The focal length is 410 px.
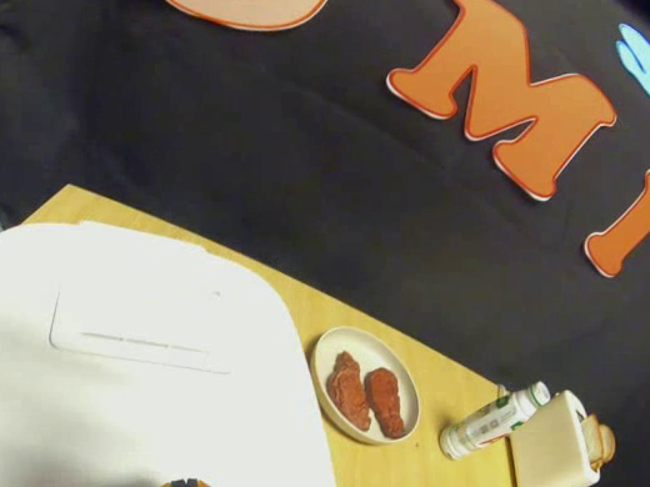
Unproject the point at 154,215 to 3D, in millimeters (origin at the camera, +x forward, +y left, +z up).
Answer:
(749, 333, 73)

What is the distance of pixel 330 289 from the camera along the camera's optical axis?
2.549 feet

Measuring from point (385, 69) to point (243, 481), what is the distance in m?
0.61

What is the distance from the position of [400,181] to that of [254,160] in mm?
245

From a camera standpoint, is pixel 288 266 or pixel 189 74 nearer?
pixel 189 74

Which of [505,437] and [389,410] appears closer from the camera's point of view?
[389,410]

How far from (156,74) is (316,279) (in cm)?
51.3

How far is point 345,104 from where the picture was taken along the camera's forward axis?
598 mm

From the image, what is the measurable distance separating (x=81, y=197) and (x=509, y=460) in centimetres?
98.0

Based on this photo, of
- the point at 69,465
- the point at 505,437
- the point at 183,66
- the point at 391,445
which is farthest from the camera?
the point at 505,437

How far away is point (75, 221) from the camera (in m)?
0.51

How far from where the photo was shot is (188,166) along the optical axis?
68.8cm

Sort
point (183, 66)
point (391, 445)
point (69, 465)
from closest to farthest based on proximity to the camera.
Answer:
point (69, 465)
point (391, 445)
point (183, 66)

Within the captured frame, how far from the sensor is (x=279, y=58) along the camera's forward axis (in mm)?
565

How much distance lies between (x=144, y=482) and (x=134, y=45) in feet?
2.34

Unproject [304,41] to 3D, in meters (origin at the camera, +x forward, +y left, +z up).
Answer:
(0.547, -0.002, 0.351)

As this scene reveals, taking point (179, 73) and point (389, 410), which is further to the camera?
point (179, 73)

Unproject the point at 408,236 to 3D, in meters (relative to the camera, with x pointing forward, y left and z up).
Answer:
(0.699, -0.147, 0.018)

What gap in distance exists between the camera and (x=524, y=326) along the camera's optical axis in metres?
0.74

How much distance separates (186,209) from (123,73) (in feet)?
1.06

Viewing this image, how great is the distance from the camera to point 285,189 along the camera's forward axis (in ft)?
2.26

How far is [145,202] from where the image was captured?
739 millimetres

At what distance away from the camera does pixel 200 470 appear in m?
0.16
